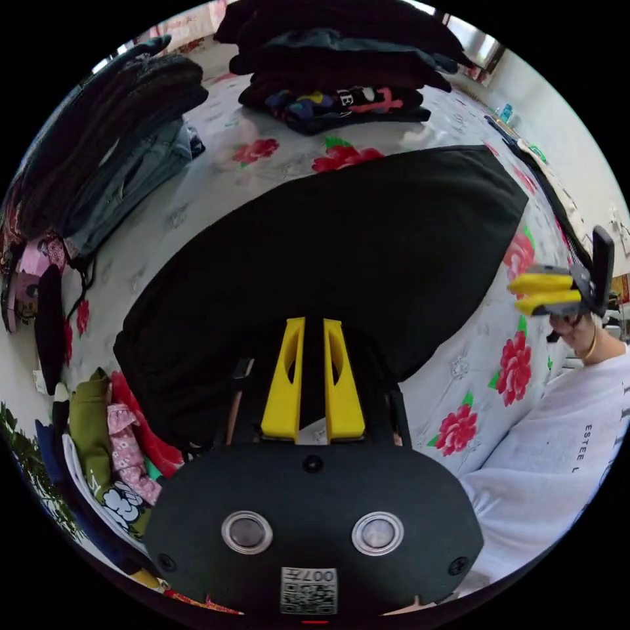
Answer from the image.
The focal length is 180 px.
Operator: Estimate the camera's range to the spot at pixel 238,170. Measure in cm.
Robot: 23.0
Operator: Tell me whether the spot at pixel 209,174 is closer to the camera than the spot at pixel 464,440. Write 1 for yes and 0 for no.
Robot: 0
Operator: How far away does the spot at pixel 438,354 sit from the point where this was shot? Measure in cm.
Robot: 21.1
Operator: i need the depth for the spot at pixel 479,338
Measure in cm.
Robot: 21.4
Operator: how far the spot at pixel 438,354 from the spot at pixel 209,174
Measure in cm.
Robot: 45.7
